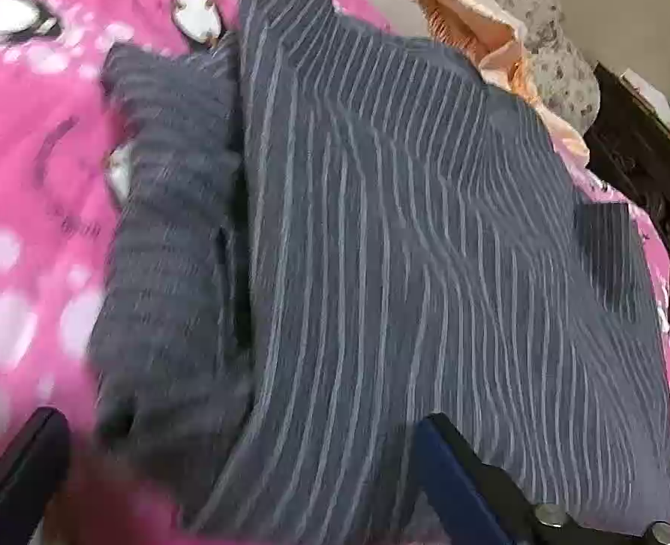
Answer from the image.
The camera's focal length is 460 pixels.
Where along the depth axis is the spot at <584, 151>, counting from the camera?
0.783m
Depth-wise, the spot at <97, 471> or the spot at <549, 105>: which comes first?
The spot at <97, 471>
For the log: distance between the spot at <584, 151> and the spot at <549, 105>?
0.304m
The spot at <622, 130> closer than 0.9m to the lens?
No
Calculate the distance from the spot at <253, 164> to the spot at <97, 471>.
0.098m
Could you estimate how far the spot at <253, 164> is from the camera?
0.136m
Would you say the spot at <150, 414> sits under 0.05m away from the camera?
No
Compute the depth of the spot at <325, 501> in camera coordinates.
0.110m
